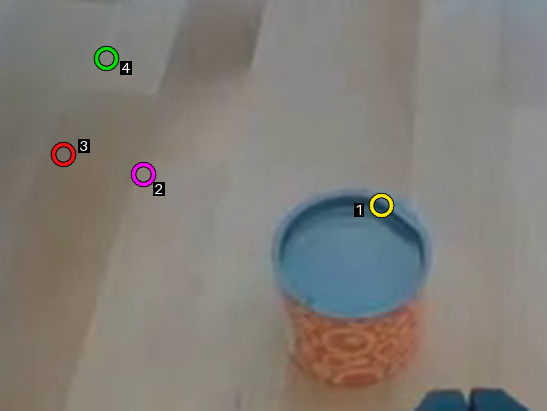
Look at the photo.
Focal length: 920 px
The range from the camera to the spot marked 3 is 497 mm.
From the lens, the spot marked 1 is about 392 mm away.
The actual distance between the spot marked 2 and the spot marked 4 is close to 93 mm.
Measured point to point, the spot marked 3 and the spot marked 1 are 189 mm apart.
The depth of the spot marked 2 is 486 mm.
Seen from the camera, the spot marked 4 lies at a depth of 543 mm.
